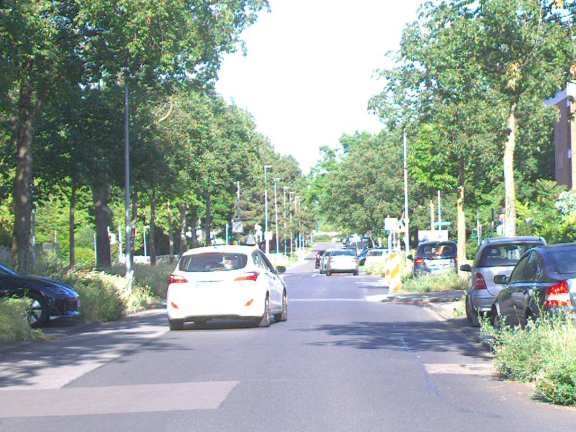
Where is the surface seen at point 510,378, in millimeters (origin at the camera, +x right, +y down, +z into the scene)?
(2478, 1793, 21664)

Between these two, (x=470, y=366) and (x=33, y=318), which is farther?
(x=33, y=318)

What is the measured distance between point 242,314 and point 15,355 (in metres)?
7.73

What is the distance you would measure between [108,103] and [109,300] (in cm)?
1745

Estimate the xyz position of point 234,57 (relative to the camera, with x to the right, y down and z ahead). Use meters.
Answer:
(-1.21, -3.55, 44.32)

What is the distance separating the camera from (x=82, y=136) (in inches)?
2324

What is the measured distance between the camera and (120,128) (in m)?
58.2

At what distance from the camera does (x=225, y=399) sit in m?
18.4

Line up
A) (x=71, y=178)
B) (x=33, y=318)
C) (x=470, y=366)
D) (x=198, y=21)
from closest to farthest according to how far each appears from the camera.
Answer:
(x=470, y=366) < (x=33, y=318) < (x=198, y=21) < (x=71, y=178)

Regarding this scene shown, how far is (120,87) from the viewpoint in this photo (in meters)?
57.7

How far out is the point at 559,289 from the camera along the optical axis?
78.5 feet

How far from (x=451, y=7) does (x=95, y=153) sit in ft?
57.4

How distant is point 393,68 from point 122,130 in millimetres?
8280

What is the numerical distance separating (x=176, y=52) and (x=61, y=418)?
2510cm

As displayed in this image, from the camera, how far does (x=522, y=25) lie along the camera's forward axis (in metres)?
38.6

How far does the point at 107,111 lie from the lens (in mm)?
57845

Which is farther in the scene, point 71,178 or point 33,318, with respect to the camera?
point 71,178

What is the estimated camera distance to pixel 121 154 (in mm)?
57399

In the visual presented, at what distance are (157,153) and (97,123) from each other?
215 cm

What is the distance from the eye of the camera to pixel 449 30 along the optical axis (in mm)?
40398

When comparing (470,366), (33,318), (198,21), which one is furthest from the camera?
(198,21)

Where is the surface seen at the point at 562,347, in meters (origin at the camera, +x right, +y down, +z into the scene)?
(2.95, 1.40, 20.94)
